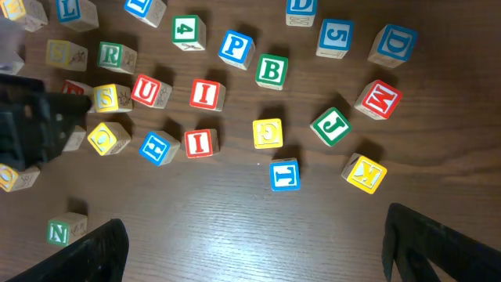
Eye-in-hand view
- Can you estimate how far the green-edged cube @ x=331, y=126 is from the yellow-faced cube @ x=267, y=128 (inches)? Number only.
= 2.6
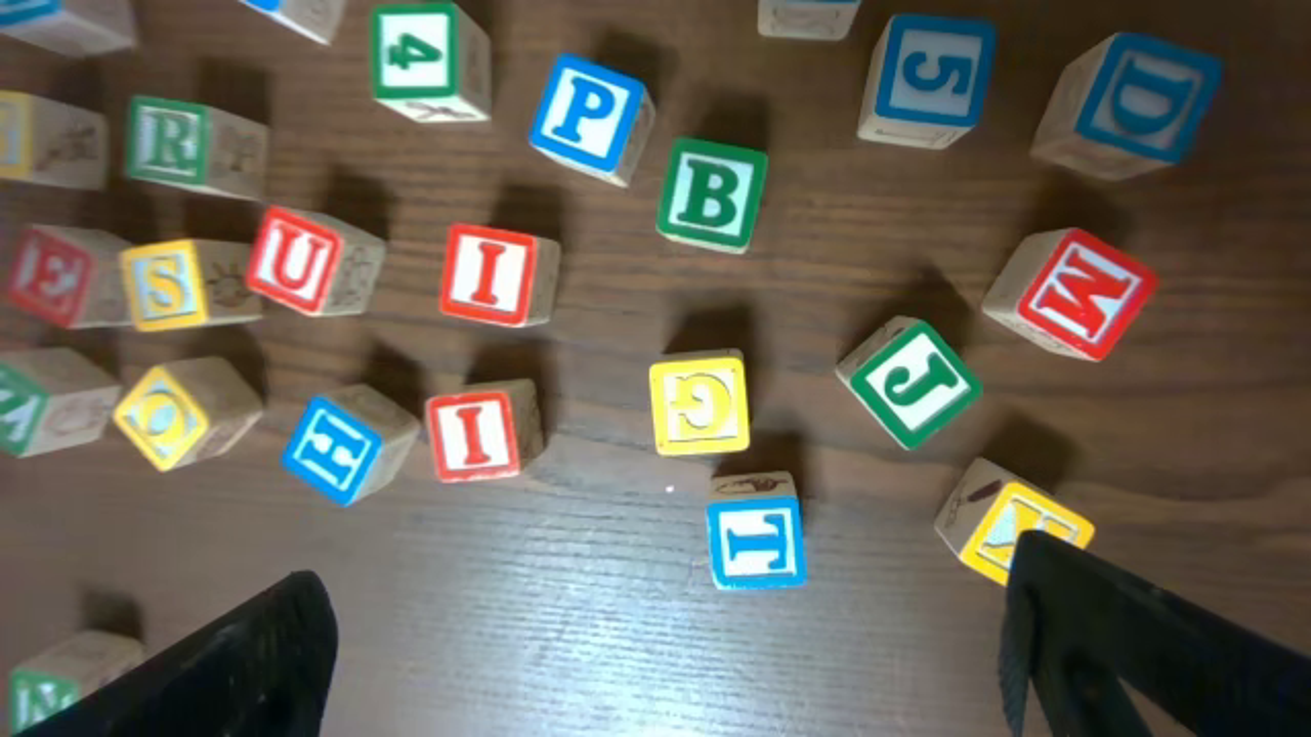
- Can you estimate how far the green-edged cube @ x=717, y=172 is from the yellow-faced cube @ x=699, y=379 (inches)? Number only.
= 2.5
